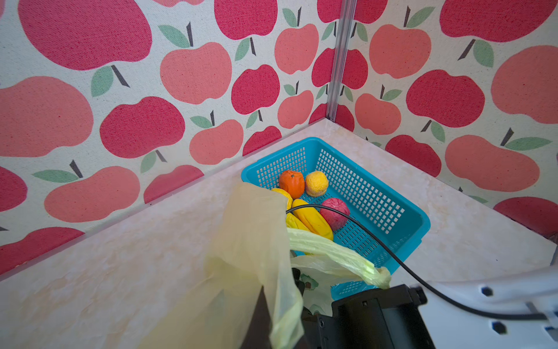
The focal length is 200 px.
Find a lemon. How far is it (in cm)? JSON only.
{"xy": [316, 179], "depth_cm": 52.3}
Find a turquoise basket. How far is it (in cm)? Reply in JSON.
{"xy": [398, 222], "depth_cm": 43.7}
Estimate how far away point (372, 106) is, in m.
0.745
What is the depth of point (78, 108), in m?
0.406
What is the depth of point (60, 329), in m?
0.366
